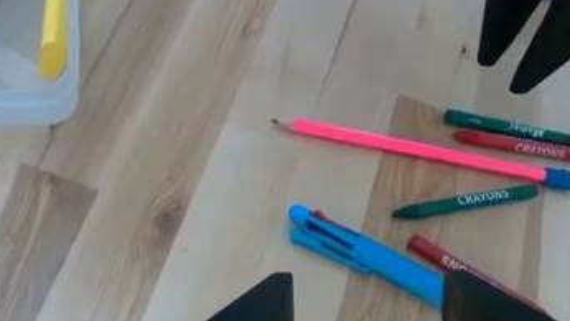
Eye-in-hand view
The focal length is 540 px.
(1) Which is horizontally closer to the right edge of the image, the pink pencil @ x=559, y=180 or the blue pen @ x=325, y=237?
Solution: the pink pencil
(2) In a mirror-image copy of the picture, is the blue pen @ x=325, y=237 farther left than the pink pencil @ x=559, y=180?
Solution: no
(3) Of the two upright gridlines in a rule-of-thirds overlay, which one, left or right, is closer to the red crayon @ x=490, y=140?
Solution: right
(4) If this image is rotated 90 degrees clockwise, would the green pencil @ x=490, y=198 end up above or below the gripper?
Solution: below
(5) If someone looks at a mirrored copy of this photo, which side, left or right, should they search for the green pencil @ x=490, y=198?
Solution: left
